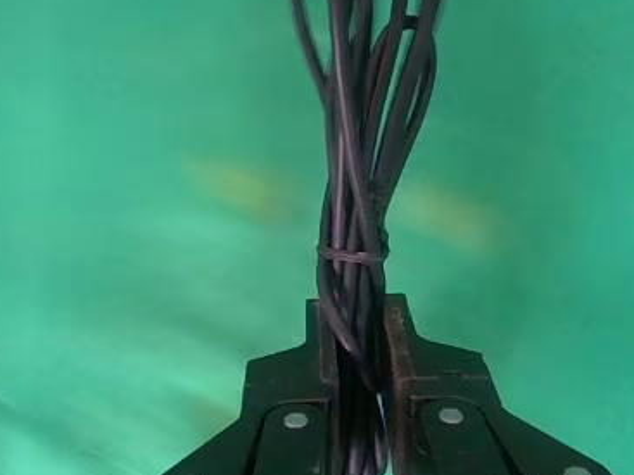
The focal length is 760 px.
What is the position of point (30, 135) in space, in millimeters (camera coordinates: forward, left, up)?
(211, 79, 28)

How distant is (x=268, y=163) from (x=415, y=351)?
110 mm

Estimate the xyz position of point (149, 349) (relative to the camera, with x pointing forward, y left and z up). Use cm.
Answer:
(21.8, 4.9, -3.3)

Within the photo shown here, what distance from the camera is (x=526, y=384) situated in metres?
0.252

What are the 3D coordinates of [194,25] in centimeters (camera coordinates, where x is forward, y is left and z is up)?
(22.4, 3.6, 6.1)

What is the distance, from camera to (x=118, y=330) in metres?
0.216

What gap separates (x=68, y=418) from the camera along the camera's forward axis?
0.692ft

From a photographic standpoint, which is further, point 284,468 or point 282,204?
point 282,204

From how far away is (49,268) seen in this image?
211 millimetres

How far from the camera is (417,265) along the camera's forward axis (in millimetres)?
242

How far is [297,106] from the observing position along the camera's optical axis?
0.232m

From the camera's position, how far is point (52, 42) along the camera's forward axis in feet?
0.700

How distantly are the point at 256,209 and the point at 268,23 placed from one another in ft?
0.181

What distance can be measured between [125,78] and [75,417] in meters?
0.098

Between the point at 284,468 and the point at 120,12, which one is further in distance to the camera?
the point at 120,12

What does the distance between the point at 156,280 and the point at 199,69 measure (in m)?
0.062

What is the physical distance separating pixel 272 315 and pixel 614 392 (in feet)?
0.415

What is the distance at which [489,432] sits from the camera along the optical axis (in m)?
0.108

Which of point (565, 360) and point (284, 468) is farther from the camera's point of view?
point (565, 360)

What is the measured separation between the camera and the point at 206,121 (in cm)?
22.4

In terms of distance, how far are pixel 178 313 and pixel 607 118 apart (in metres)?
0.158
